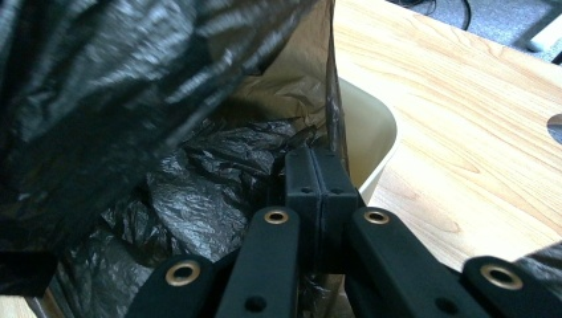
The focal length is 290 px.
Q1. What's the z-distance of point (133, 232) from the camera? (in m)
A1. approximately 0.122 m

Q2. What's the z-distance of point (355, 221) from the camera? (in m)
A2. approximately 0.073 m

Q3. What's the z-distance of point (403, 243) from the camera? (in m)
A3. approximately 0.064 m

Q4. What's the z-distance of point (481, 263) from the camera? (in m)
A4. approximately 0.059 m

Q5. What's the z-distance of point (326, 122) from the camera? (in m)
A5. approximately 0.137 m

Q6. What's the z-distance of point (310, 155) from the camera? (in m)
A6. approximately 0.112 m

